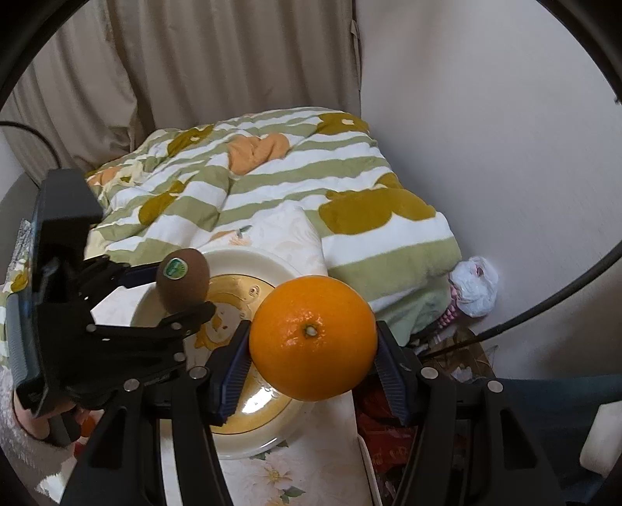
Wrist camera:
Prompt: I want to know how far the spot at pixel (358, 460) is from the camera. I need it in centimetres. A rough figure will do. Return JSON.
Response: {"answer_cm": 14}

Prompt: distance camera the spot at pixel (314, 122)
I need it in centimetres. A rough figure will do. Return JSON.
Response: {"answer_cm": 80}

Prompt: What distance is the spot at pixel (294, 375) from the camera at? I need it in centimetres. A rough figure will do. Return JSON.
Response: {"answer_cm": 9}

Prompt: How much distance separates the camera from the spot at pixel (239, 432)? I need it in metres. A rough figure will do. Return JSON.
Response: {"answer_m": 0.16}

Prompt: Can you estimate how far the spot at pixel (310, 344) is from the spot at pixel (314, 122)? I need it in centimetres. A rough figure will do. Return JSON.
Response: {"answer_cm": 92}

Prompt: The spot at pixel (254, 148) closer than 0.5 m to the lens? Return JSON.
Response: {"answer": false}

